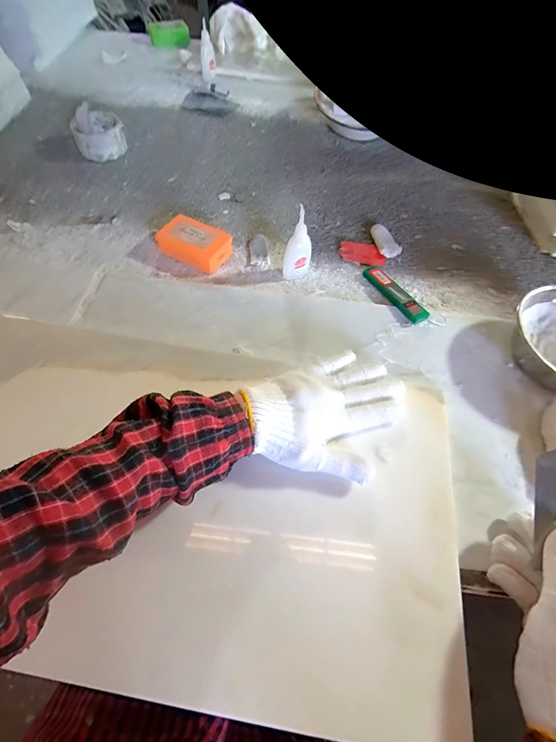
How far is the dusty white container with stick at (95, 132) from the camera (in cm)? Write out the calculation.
Edge pixels: (87, 103), (87, 160)
Physical size: about 10.0 cm
Size in pixels = 160 - 103 = 57 px
Focal length: about 330 px
Distance from the camera = focal length * physical size / size in pixels = 330 * 10.0 / 57 = 57.9 cm
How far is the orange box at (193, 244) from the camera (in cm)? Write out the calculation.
Edge pixels: (162, 227), (228, 259)
Physical size: about 10.7 cm
Size in pixels = sqrt((228 - 162)^2 + (259 - 227)^2) = 73 px
Distance from the camera = focal length * physical size / size in pixels = 330 * 10.7 / 73 = 48.4 cm
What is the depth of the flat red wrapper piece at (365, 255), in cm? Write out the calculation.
Edge pixels: (338, 251), (386, 259)
Physical size: about 7.5 cm
Size in pixels = sqrt((386 - 338)^2 + (259 - 251)^2) = 49 px
Distance from the camera = focal length * physical size / size in pixels = 330 * 7.5 / 49 = 50.5 cm
